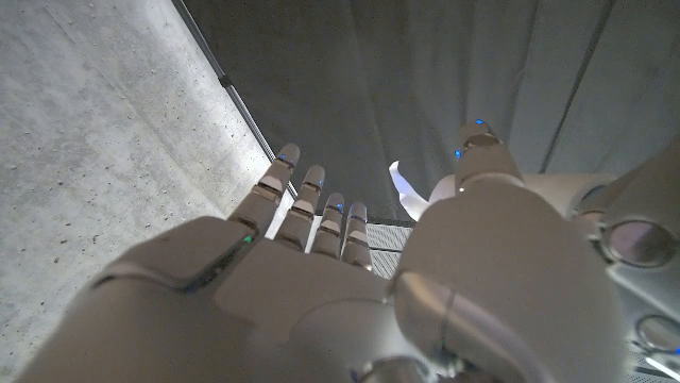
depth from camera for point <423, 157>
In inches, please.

Depth: 24.8 inches.

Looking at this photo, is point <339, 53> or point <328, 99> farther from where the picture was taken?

Probably point <328, 99>.

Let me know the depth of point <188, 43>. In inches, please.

Point <188, 43> sits about 24.5 inches away.

